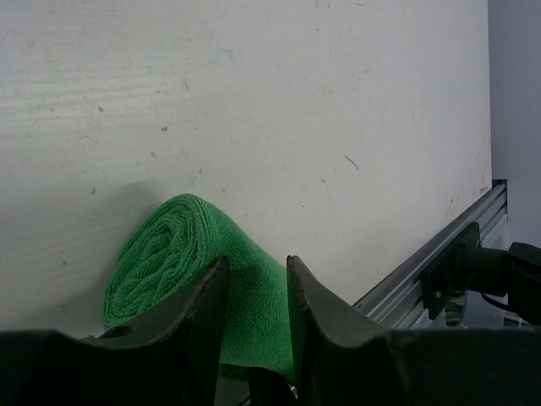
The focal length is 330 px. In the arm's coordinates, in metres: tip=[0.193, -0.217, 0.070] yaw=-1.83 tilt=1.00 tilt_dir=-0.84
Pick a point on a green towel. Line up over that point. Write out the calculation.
Green towel: pixel (188, 232)
Spot straight below the gripper: (245, 256)
Error right in the image ≈ -0.022 m
Error up in the image ≈ 0.013 m
Image right, in the arm's axes = (cos(yaw), sin(yaw)) = (cos(-1.83), sin(-1.83)) = (-0.256, -0.967)
Image up, in the arm's axes = (-sin(yaw), cos(yaw)) = (0.967, -0.256)
Move = error right * image right + error up * image up = -0.022 * (-0.256, -0.967) + 0.013 * (0.967, -0.256) = (0.018, 0.018) m
Goal = tip + move = (0.193, -0.217) + (0.018, 0.018) = (0.211, -0.199) m
Distance to move = sqrt(0.018^2 + 0.018^2) = 0.025 m
Lined up before the move (within 0.02 m)? 0.025 >= 0.02, so no
